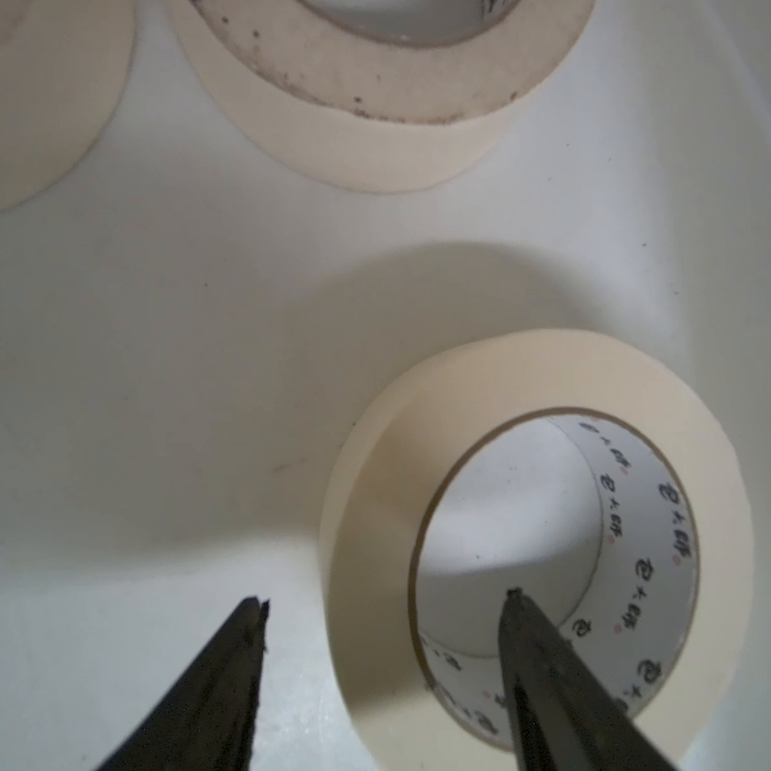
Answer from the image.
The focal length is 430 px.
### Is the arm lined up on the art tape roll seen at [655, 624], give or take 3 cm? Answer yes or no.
No

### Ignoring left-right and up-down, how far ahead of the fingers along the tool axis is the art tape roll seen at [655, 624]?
17 mm

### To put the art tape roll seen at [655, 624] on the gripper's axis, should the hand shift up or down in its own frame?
Down

